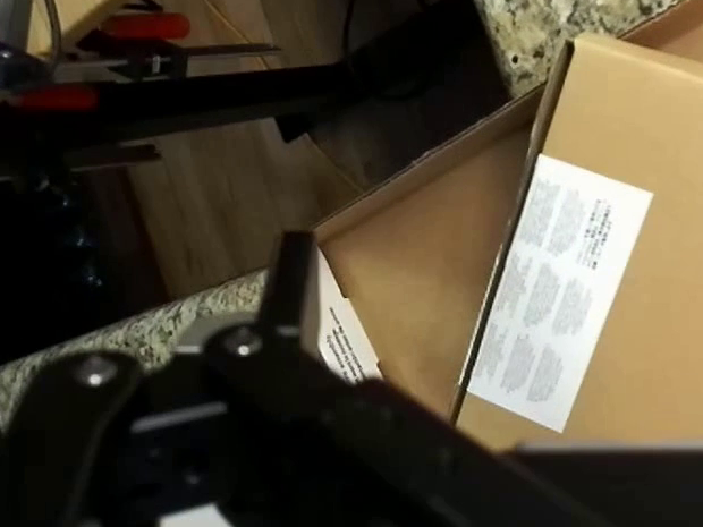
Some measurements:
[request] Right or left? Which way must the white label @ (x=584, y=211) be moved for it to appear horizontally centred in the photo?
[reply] Left.
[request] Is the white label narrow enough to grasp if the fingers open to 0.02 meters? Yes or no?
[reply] No.
